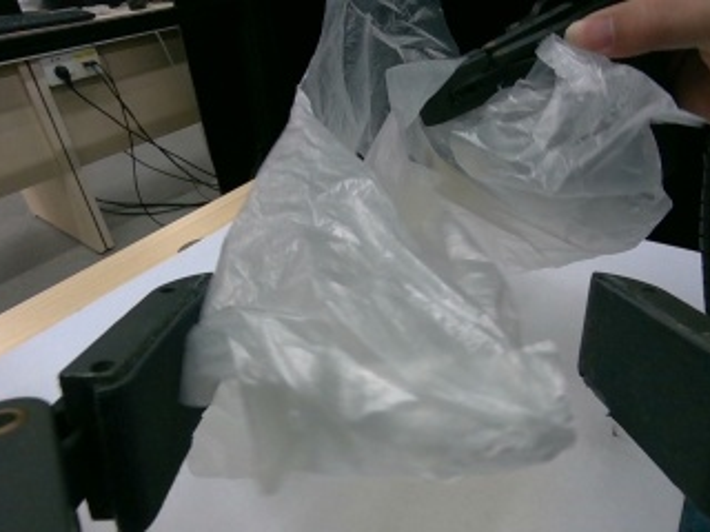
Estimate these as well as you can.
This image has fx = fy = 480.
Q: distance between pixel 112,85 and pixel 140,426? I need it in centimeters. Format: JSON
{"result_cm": 182}
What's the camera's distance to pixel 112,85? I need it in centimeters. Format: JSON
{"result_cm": 160}
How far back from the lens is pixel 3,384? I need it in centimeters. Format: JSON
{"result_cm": 40}
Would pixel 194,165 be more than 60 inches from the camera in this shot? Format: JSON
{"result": true}
